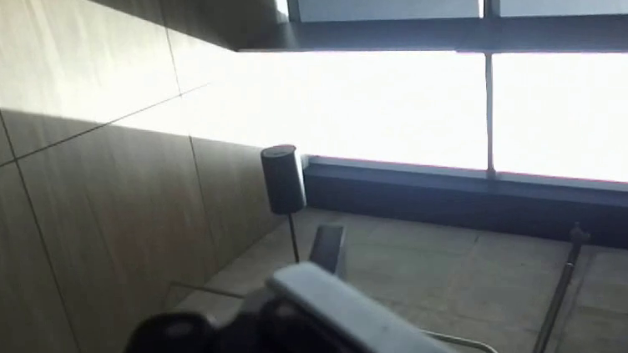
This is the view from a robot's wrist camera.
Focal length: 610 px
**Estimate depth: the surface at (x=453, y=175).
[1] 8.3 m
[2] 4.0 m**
2

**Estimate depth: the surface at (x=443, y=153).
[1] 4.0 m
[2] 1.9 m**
1

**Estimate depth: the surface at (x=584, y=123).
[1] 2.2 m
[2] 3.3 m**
2

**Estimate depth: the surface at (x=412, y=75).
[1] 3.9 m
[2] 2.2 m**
1

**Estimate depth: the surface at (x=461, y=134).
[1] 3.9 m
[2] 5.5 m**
1

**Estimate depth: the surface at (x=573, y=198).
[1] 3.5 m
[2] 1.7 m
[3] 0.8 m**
1

